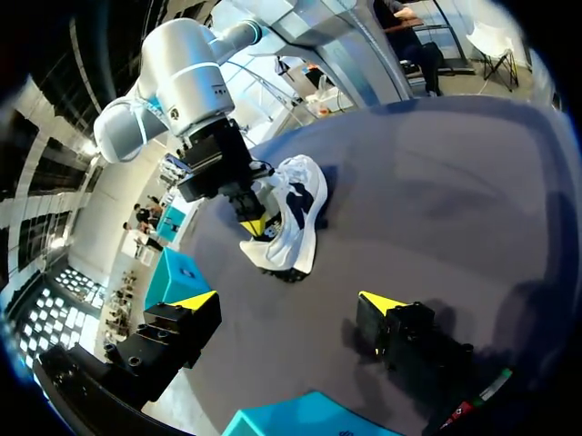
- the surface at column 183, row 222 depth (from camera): 1.463 metres
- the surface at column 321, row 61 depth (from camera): 0.618 metres
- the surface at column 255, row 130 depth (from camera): 3.444 metres
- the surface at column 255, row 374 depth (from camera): 0.284 metres
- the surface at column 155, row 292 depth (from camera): 0.681 metres
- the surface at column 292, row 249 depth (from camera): 0.318 metres
